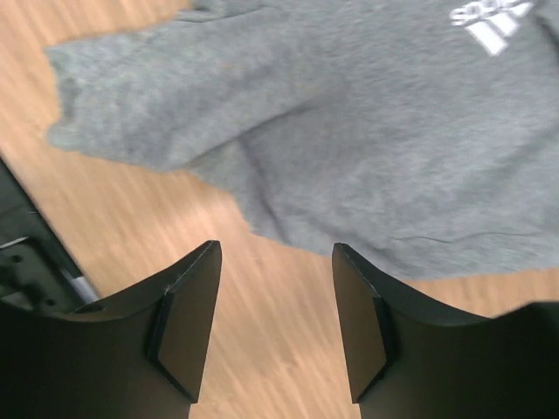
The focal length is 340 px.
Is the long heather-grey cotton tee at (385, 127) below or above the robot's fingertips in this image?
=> The long heather-grey cotton tee at (385, 127) appears above the robot's fingertips in the image.
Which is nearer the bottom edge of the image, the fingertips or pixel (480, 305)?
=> Pixel (480, 305) is closer to the bottom edge than the fingertips.
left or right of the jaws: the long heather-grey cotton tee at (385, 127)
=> Pretty sure it's right.
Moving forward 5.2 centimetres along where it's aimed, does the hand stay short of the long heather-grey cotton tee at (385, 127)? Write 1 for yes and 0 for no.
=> 1
